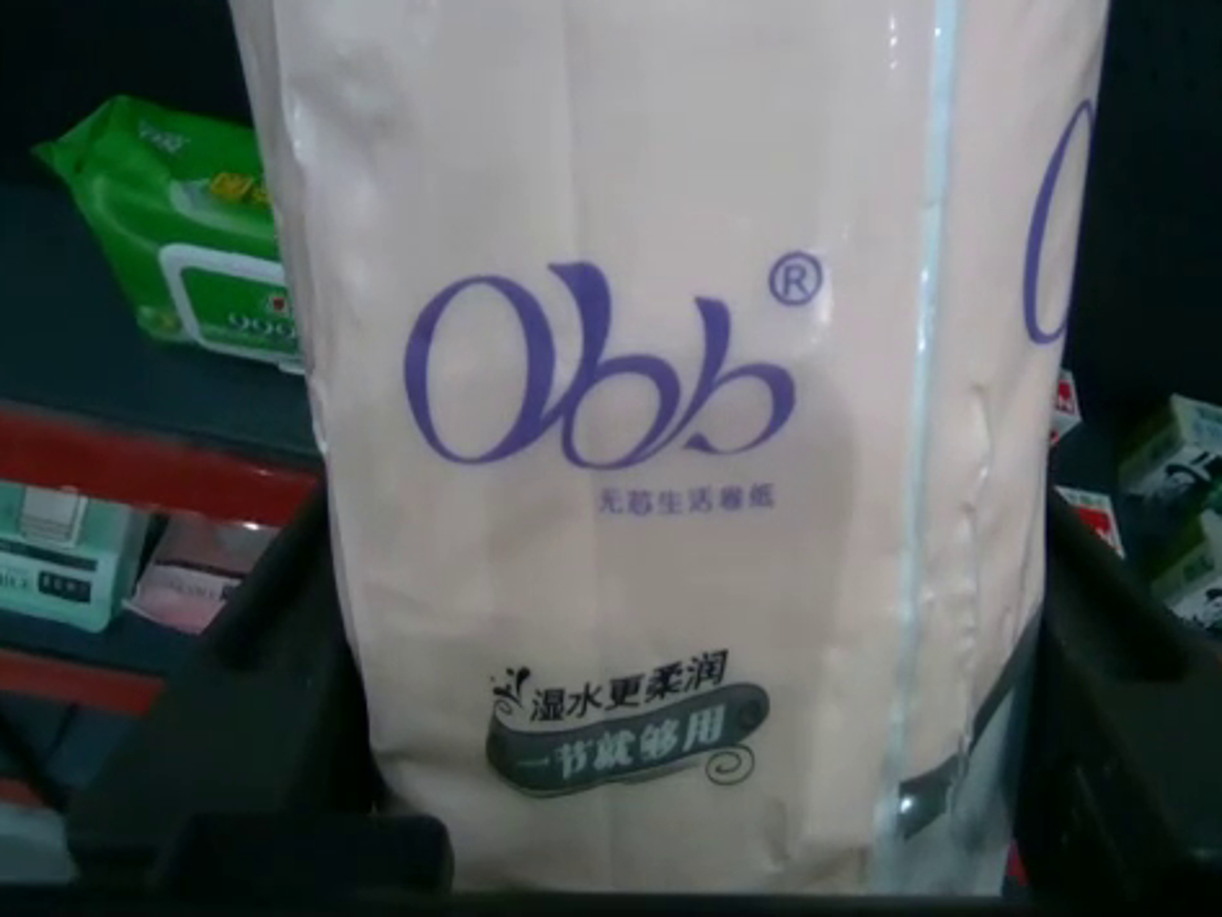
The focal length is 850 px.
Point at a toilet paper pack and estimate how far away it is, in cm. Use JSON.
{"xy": [683, 215], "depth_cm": 6.5}
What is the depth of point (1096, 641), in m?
0.088
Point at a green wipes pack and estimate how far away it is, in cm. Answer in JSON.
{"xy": [158, 166], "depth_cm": 35.3}
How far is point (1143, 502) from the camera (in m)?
0.477
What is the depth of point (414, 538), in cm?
7.6
